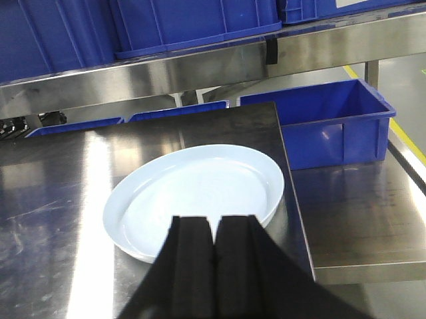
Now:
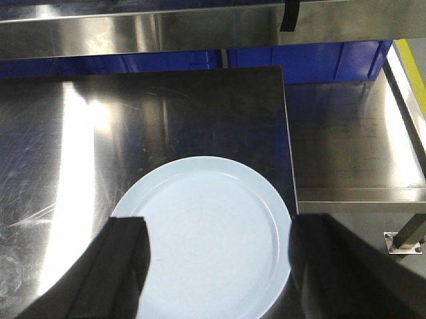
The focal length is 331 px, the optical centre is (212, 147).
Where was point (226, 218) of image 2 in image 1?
[224, 187]
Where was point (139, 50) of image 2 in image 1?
[155, 92]
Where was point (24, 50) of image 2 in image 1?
[64, 100]
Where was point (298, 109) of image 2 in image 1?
[312, 188]
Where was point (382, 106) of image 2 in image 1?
[395, 179]
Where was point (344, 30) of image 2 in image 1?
[318, 58]
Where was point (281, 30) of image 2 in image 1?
[266, 63]
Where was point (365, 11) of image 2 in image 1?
[329, 41]
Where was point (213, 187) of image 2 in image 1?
[212, 170]
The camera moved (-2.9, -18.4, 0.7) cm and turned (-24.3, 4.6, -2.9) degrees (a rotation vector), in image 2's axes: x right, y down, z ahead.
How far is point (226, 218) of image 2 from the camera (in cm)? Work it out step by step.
Same point in image 1: (224, 187)
Lens distortion: small
Without the rotation = (224, 187) rotated by (24.3, -4.6, 2.9) degrees = (199, 43)
Shift in y = 43 − 218 = -175 px
Pixels from centre = 43 − 147 = -104 px
Depth = (focal length × move down − pixels from centre × move ahead) ÷ shift = (331 × (-18.4) − (-104) × 0.7) ÷ (-175) = (-6090.4 − (-72.8)) ÷ (-175) = -6017.6 ÷ (-175) = 34.4 cm
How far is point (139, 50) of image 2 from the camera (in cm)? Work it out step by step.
Same point in image 1: (155, 92)
Lens distortion: small
Without the rotation = (155, 92) rotated by (24.3, -4.6, 2.9) degrees = (121, -82)
Shift in y = -82 − 50 = -132 px
Pixels from centre = -82 − 147 = -229 px
Depth = (focal length × move down − pixels from centre × move ahead) ÷ shift = (331 × (-18.4) − (-229) × 0.7) ÷ (-132) = (-6090.4 − (-160.3)) ÷ (-132) = -5930.1 ÷ (-132) = 44.9 cm
